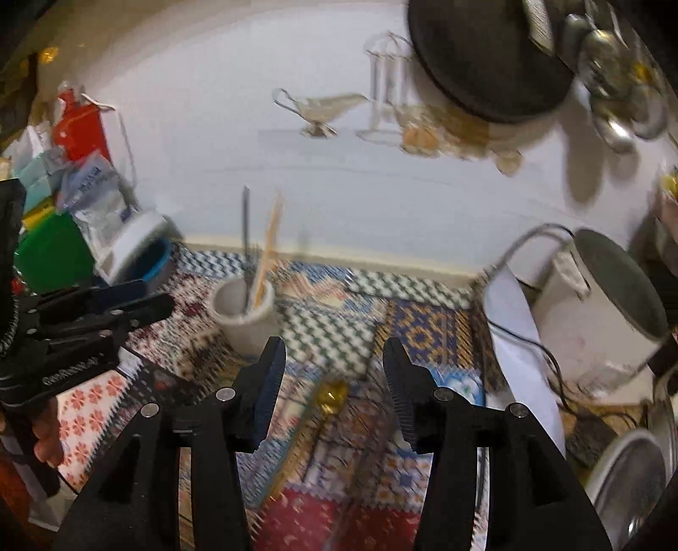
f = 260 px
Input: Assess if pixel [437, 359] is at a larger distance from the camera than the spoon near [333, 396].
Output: yes
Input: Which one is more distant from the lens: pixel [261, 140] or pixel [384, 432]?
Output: pixel [261, 140]
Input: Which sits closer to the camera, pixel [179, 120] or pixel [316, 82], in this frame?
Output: pixel [316, 82]
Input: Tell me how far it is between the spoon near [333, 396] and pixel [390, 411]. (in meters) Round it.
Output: 0.08 metres
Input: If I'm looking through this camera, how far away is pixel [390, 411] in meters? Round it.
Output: 0.30 metres
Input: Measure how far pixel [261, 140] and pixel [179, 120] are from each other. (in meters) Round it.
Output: 0.17 metres
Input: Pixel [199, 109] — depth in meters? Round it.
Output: 0.32 metres
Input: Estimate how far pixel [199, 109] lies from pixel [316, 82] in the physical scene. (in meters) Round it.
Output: 0.20 metres
